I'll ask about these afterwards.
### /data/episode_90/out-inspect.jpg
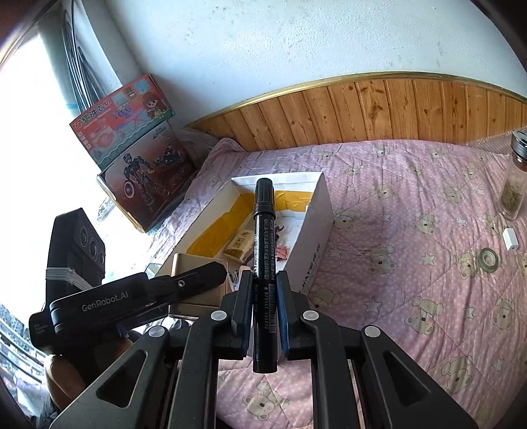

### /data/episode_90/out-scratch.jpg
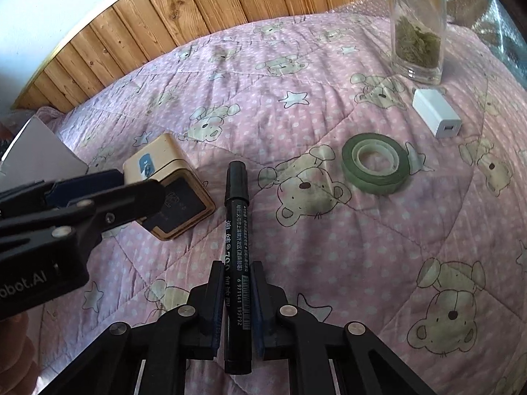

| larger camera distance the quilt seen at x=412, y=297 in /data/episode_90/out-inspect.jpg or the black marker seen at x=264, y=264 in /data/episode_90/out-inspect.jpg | The quilt |
